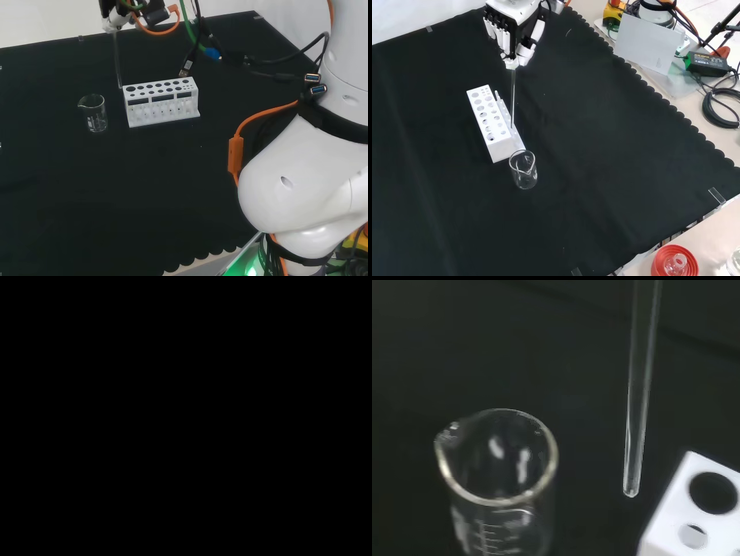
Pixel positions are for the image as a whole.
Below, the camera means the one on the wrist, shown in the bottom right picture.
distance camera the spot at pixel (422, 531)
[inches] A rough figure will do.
18 in
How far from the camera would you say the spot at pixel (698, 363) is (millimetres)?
557 mm
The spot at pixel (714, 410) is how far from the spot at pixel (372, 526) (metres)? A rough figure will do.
0.28 m
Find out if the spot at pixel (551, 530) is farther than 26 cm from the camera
Yes
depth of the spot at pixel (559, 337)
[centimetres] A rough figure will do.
57 cm
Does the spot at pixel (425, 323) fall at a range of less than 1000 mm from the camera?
Yes
